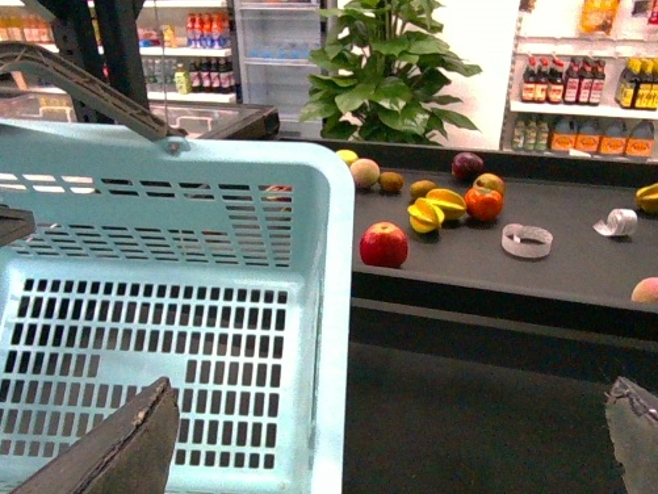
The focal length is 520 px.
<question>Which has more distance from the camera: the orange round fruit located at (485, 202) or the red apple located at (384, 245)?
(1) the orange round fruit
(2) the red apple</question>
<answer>1</answer>
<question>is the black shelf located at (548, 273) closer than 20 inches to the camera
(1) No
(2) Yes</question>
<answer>1</answer>
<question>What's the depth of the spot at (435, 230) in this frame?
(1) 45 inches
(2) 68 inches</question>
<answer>1</answer>
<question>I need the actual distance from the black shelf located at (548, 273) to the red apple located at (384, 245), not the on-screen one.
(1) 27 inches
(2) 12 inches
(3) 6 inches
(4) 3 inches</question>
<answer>2</answer>
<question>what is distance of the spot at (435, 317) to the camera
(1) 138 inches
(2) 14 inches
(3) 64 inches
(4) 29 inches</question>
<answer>4</answer>
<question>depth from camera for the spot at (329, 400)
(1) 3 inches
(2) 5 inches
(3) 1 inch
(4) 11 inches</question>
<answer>4</answer>
